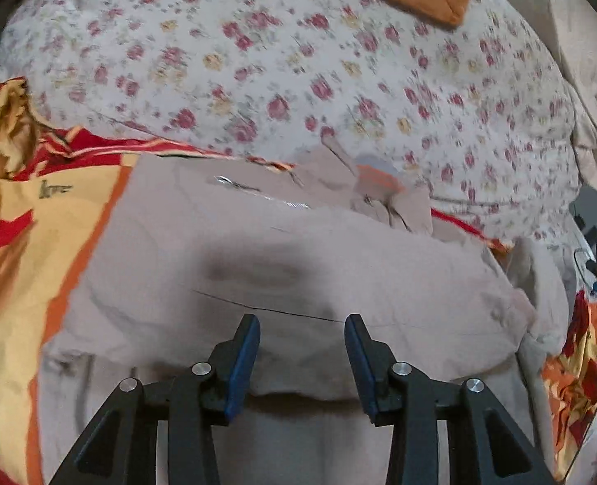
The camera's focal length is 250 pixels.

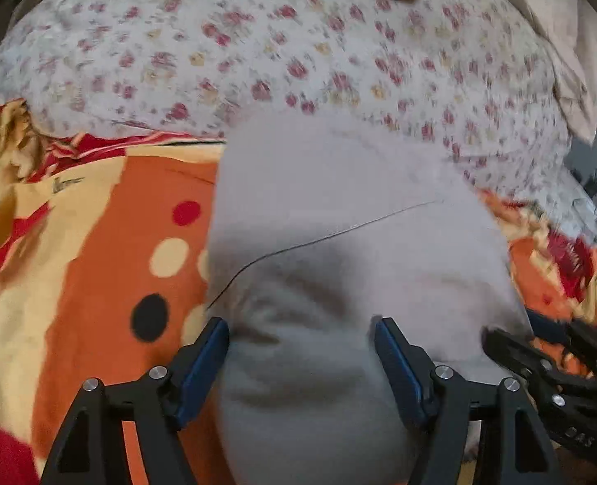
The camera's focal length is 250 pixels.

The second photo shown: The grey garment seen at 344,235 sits 14 cm from the camera.
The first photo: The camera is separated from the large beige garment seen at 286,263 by 19 cm.
